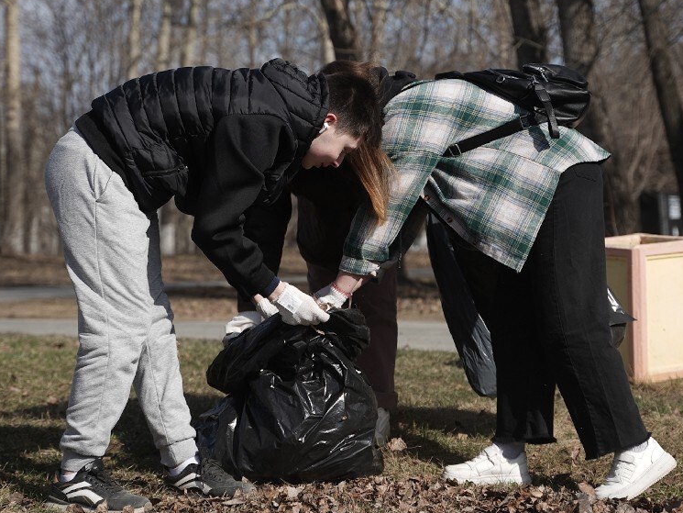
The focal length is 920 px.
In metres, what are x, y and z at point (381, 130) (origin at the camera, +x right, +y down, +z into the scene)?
(0.14, -0.44, 3.24)

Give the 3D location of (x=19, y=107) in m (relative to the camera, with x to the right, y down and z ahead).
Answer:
(-8.25, -3.81, 24.18)

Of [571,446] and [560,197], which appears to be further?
[571,446]

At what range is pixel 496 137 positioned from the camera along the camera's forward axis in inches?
132

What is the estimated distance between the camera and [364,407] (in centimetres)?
375

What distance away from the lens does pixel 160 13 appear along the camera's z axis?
2174cm

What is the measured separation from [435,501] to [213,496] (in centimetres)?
84

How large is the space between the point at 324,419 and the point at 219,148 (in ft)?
4.00

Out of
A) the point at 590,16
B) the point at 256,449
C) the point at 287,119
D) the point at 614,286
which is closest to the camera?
the point at 287,119

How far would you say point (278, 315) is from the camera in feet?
11.9

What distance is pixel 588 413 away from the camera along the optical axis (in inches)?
131

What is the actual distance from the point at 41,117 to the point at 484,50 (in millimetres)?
17993

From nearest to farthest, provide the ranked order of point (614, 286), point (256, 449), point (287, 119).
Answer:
1. point (287, 119)
2. point (256, 449)
3. point (614, 286)

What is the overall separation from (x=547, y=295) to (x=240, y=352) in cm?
124

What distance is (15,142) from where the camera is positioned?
24.1 metres

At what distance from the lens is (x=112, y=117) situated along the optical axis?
125 inches

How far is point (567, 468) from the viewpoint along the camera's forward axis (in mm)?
3862

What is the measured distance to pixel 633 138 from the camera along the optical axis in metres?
25.9

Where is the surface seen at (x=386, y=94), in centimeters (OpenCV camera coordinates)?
(16, -59, 340)

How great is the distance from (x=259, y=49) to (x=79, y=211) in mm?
19300

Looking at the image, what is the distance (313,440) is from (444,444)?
0.92m

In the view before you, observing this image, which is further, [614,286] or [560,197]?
[614,286]
